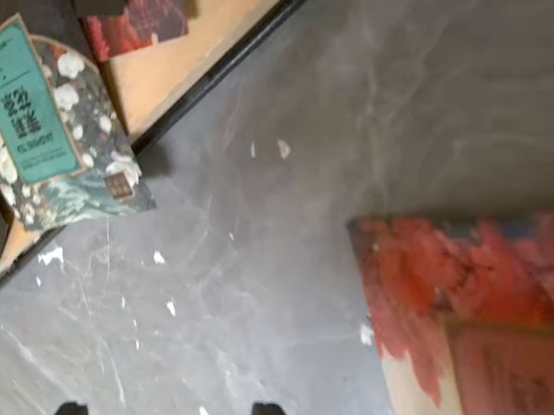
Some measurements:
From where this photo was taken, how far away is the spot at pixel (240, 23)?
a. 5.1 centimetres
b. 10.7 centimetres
b. 10.7 centimetres

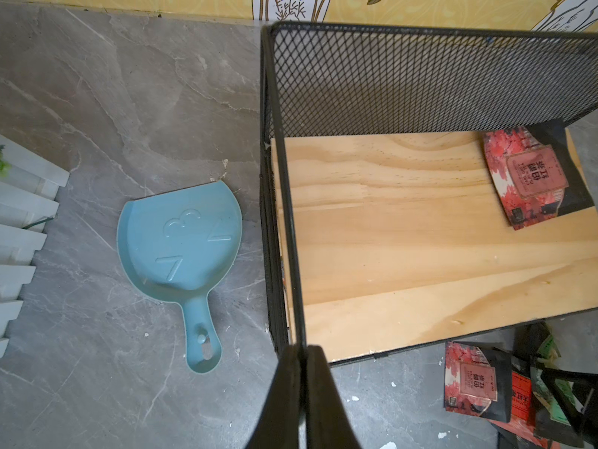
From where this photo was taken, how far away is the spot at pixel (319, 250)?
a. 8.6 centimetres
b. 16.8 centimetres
b. 16.8 centimetres

